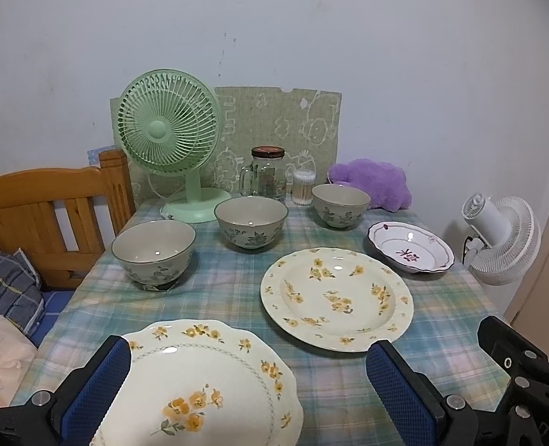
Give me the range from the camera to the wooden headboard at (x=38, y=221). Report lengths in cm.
approx. 69.3 cm
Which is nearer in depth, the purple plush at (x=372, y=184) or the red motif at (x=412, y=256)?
the red motif
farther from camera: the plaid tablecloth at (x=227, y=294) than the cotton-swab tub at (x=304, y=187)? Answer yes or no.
no
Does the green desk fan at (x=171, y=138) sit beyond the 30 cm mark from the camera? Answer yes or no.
yes
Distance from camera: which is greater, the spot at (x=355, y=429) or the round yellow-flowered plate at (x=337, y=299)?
the round yellow-flowered plate at (x=337, y=299)
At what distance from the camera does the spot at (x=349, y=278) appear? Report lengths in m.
approx. 0.413 m
